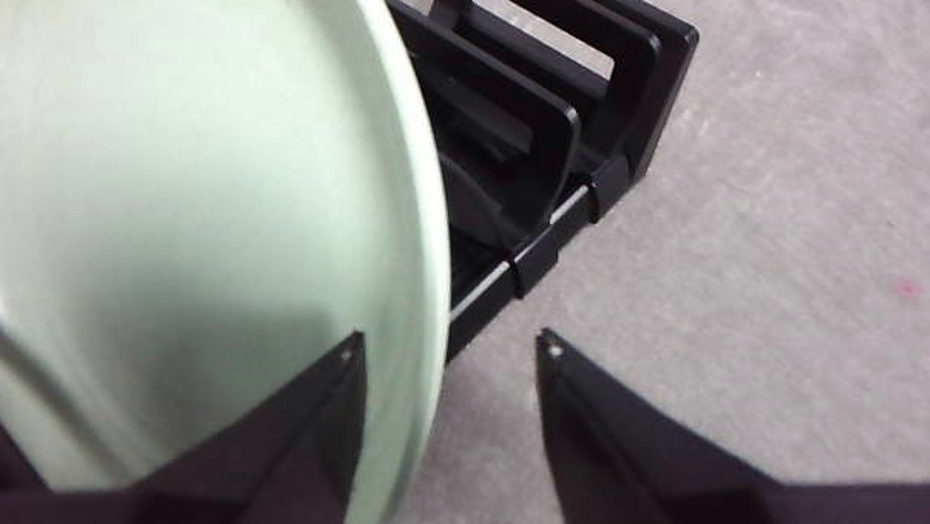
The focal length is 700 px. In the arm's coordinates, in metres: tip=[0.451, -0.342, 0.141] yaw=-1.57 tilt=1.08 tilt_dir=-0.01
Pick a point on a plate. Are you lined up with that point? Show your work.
Plate: at (198, 195)
Spot straight below the gripper: (451, 354)
Gap right in the picture ~ -0.062 m
Gap up in the picture ~ 0.052 m
Picture right, in the arm's axes = (cos(yaw), sin(yaw)) = (cos(-1.57), sin(-1.57)) = (0.001, -1.000)
Picture up, in the arm's axes = (-sin(yaw), cos(yaw)) = (1.000, 0.001)
Move = gap right * picture right + gap up * picture up = -0.062 * (0.001, -1.000) + 0.052 * (1.000, 0.001) = (0.052, 0.062) m
Goal = tip + move = (0.451, -0.342) + (0.052, 0.062) = (0.503, -0.280) m
Distance to move = sqrt(0.052**2 + 0.062**2) = 0.081 m
Lined up (within 0.02 m)? 0.081 >= 0.02, so no
